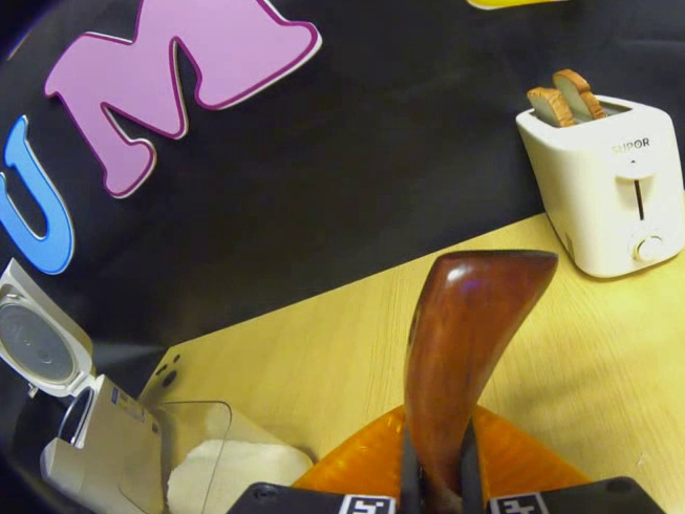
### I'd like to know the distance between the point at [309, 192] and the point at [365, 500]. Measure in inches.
15.7 inches

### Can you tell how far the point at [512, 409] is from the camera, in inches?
8.4 inches

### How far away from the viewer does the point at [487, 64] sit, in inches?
11.4 inches

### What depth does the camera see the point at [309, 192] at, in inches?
16.7 inches

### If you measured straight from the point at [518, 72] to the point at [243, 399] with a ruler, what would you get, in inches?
23.6 inches

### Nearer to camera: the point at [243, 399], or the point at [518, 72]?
The point at [518, 72]

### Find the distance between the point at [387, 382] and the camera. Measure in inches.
12.6 inches

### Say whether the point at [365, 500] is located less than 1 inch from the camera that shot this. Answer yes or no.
No

